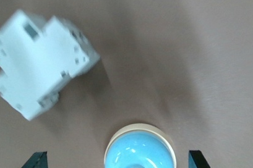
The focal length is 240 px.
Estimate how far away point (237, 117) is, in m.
0.209
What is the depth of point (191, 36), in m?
0.207
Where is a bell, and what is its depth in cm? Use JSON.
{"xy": [140, 163], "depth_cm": 18.6}
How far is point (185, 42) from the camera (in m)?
0.208
